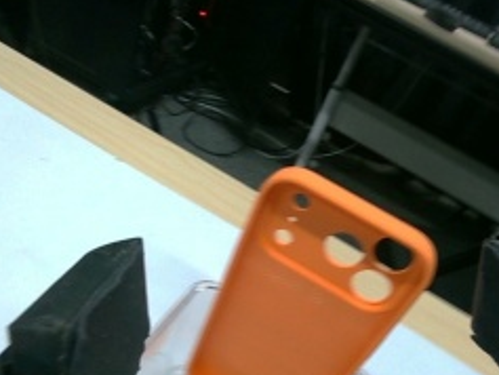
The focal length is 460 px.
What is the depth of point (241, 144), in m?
1.827
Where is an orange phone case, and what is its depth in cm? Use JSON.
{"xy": [318, 291], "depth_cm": 20.3}
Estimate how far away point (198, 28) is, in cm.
190.3
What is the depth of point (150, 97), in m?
1.751
